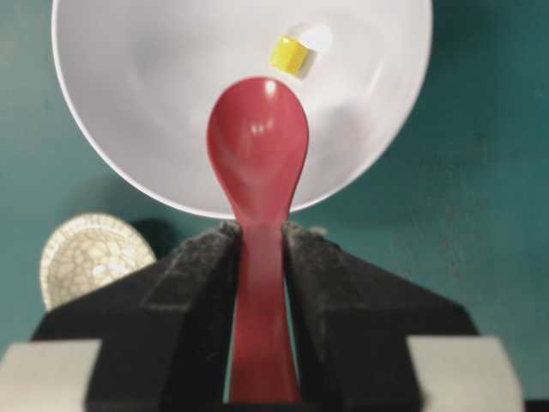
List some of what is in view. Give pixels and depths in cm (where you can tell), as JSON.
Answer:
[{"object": "spoon", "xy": [258, 154]}, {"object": "yellow hexagonal prism block", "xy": [289, 53], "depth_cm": 25.1}]

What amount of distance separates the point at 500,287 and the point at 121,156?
19.4cm

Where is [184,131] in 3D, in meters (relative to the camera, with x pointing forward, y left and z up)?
(0.262, 0.041, 0.039)

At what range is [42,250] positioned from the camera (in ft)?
1.025

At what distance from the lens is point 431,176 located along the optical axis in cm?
27.8

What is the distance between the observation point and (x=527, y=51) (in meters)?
0.266

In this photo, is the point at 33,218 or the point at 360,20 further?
the point at 33,218

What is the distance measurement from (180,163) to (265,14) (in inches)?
3.30

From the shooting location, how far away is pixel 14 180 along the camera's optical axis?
1.014ft

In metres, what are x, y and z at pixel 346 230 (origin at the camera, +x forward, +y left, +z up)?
(0.287, -0.039, -0.008)

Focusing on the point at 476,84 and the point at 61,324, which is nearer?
the point at 61,324

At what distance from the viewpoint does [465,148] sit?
10.82 inches

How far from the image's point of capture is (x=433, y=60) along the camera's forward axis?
273mm

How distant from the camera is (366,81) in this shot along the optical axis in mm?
240

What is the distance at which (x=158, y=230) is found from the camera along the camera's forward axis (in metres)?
0.301

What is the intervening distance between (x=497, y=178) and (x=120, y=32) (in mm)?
192

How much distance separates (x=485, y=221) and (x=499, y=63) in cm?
7.7
